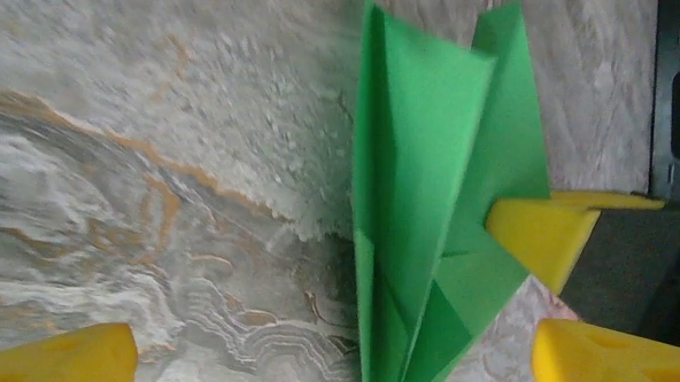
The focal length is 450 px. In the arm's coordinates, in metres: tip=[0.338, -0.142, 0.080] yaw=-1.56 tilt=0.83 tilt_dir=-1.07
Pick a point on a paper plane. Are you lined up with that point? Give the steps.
Paper plane: pixel (434, 234)
Going straight down, the gripper lands at: (189, 279)
Gap right in the picture ≈ 0.067 m
Gap up in the picture ≈ 0.011 m
Picture right, in the arm's axes = (cos(yaw), sin(yaw)) = (cos(-1.56), sin(-1.56)) = (0.011, -1.000)
Picture up, in the arm's axes = (-sin(yaw), cos(yaw)) = (1.000, 0.011)
Move = gap right × picture right + gap up × picture up = 0.067 × (0.011, -1.000) + 0.011 × (1.000, 0.011) = (0.012, -0.067) m
Goal = tip + move = (0.338, -0.142) + (0.012, -0.067) = (0.350, -0.209) m
Distance to move = √(0.012² + (-0.067)²) = 0.068 m
Lined up (within 0.02 m)? 0.068 ≥ 0.02, so no
